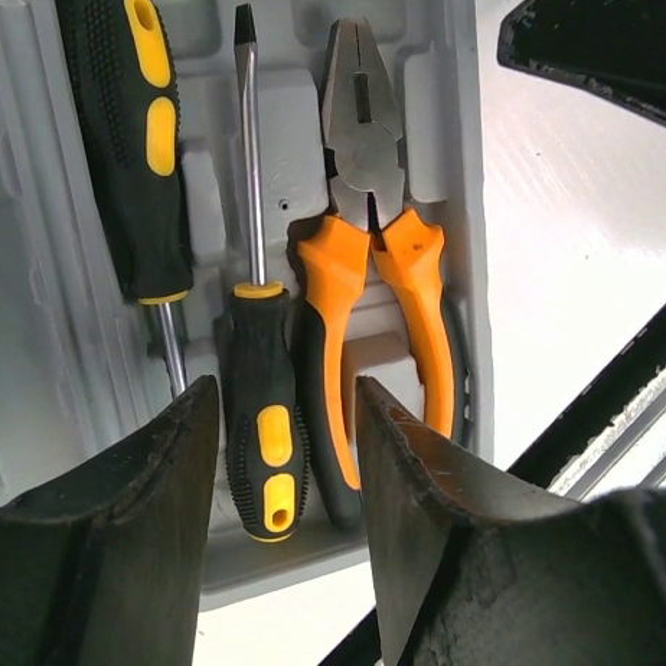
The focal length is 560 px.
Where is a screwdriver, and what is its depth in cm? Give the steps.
Location: (265, 436)
Opposite edges: (250, 4), (270, 540)
Size in pixels = sqrt((270 - 250)**2 + (540 - 4)**2) = 536 px
Real size ~ 15.7 cm
Depth = focal length * real size / size in pixels = 560 * 15.7 / 536 = 16.4 cm
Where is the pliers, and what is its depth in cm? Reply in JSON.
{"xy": [368, 219], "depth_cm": 17.2}
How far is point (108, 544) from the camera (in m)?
0.060
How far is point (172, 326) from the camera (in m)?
0.160
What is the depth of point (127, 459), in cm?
9.1
